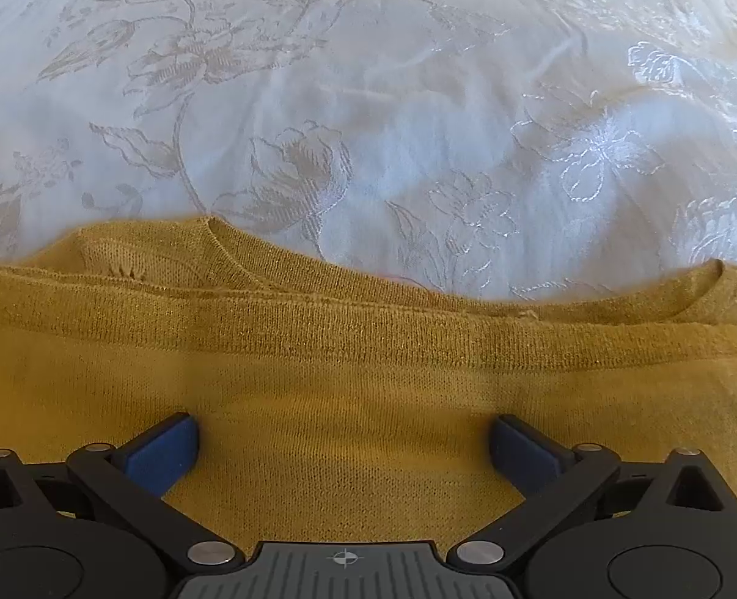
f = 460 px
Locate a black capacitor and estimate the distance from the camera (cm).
I don't see a black capacitor.

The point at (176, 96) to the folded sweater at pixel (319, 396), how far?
Around 14.5 cm.

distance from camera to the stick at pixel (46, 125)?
I don't see a stick.

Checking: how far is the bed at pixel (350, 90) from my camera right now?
Around 17.6 cm.

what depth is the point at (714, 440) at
Roughly 12.1 cm from the viewpoint.

